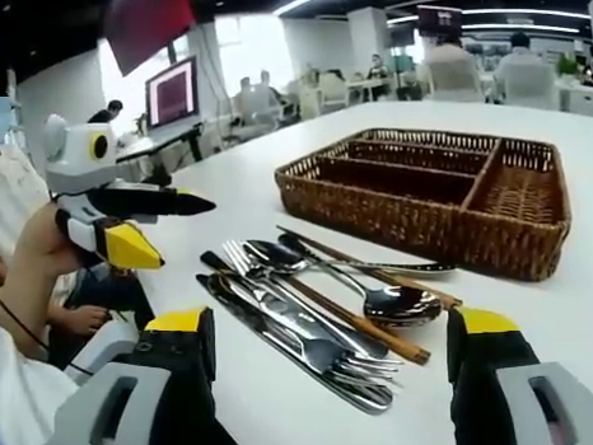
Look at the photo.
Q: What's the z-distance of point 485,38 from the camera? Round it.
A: 2.93 m.
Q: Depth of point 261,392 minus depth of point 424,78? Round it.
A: -1.82 m.
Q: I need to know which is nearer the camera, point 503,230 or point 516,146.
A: Point 503,230.
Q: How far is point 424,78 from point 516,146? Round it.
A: 2.20 m.
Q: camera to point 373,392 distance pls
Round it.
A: 0.13 m.
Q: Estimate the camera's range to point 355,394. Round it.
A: 0.14 m.
